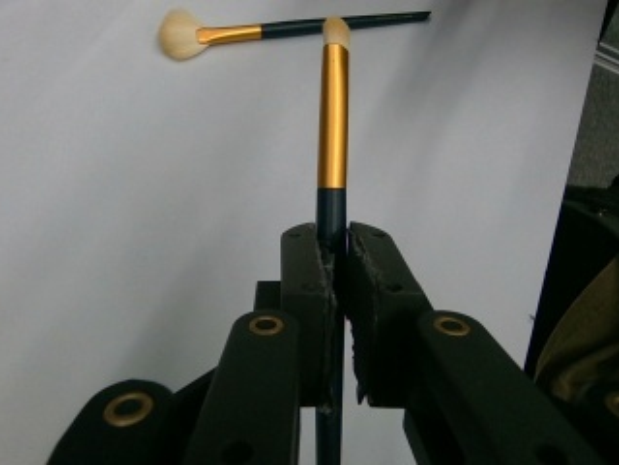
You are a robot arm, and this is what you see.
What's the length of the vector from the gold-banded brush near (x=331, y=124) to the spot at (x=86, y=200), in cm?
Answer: 15.3 centimeters
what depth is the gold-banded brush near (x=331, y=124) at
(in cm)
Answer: 8.8 centimeters
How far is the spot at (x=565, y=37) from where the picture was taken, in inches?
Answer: 10.9 inches
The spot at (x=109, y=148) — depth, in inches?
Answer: 8.0 inches
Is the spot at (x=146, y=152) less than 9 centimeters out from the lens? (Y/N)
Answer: N
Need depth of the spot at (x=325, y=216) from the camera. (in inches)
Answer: 3.6 inches
